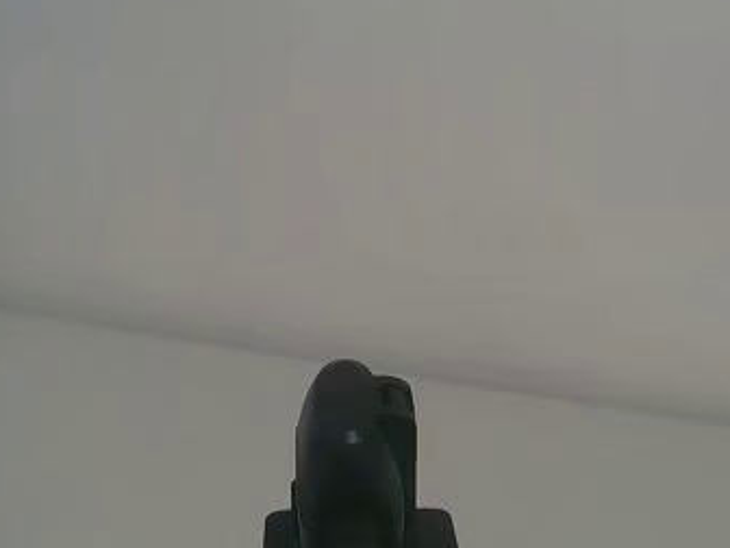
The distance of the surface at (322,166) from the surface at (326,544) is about 44.2 centimetres.
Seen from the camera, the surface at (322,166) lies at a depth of 57.6 centimetres.
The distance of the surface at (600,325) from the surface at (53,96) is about 41.2 centimetres.
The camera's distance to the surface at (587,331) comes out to 56.0 centimetres.
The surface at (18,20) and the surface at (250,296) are 25.3 centimetres apart.
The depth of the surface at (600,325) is 55.7 centimetres.
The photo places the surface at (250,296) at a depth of 62.4 centimetres.
